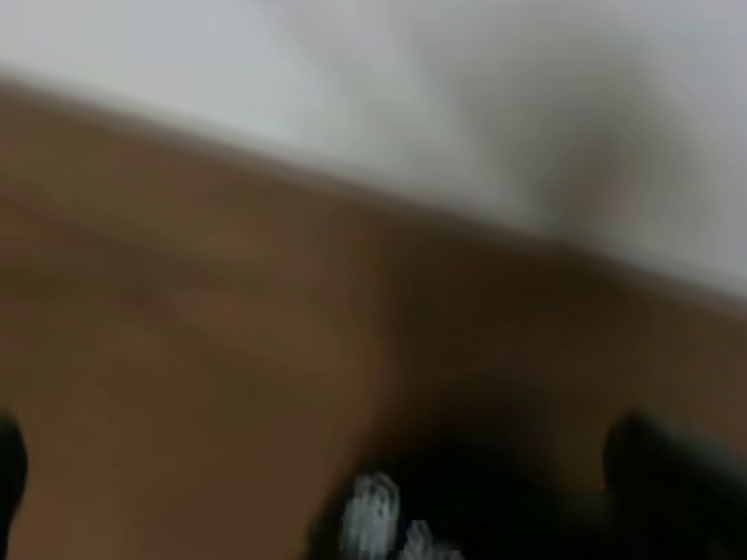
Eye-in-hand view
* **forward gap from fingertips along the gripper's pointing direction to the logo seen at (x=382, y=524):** 11 cm
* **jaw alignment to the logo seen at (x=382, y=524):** right 3 cm, down 16 cm
